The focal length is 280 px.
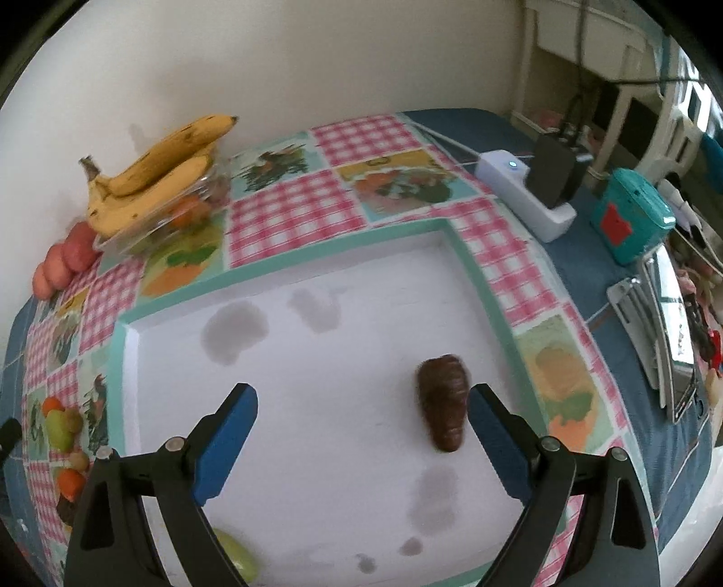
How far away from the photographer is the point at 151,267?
0.247 m

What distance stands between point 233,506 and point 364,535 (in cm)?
8.9

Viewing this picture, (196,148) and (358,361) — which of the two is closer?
(358,361)

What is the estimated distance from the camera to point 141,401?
0.175 meters

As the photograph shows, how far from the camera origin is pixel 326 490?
0.144 meters

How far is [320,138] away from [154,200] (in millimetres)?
232

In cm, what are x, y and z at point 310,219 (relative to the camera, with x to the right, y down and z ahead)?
(-4.5, -8.3, 24.2)

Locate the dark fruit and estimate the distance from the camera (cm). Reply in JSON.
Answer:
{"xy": [443, 402], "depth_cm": 13.8}

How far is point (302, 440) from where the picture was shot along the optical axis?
160mm

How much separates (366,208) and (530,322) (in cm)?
17.1

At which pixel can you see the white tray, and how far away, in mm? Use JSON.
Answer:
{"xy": [294, 266], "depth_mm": 200}

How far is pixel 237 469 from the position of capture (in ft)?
0.497

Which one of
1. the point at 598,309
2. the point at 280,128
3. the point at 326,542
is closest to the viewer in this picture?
the point at 326,542

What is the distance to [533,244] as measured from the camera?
0.692ft

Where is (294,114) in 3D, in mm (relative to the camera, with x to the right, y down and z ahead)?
(-97, -288, 327)

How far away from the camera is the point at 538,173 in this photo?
193mm

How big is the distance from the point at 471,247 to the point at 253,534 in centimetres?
27.5

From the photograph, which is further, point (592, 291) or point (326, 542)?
point (592, 291)

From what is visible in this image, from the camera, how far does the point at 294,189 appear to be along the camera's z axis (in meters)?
0.279
